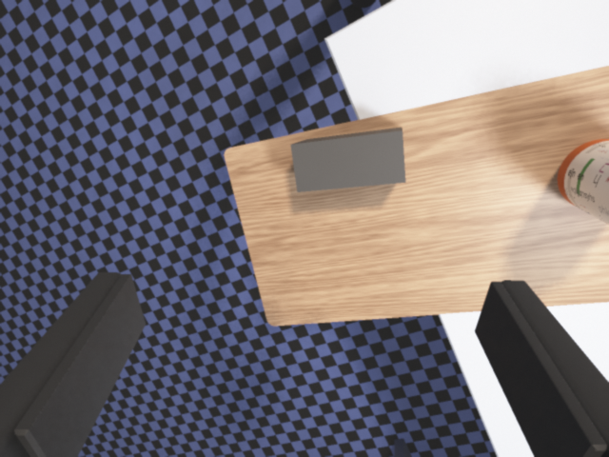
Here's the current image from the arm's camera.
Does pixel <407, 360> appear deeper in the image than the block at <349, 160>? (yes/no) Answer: Yes.
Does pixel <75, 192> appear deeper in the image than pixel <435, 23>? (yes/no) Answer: Yes.
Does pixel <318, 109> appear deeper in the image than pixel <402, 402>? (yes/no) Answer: No.
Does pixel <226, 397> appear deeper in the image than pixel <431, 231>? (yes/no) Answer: Yes.
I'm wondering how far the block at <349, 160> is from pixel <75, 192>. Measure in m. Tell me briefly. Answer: Best guess: 1.54 metres.
